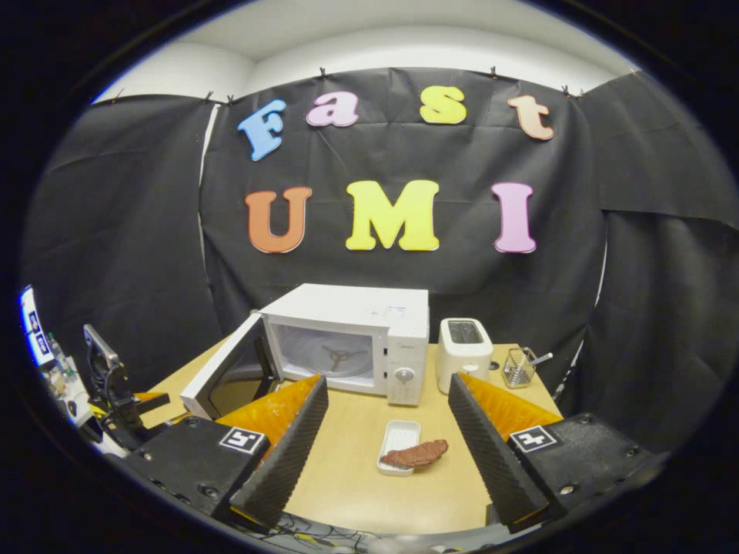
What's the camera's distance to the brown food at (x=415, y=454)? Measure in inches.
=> The depth is 13.1 in.
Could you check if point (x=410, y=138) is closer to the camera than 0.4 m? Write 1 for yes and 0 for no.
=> 0
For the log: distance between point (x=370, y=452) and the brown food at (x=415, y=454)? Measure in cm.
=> Just about 10.7 cm.
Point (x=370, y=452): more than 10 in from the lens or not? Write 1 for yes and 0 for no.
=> 1
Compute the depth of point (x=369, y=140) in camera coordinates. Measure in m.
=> 0.848 m.
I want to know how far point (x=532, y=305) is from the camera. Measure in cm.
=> About 82.7 cm.
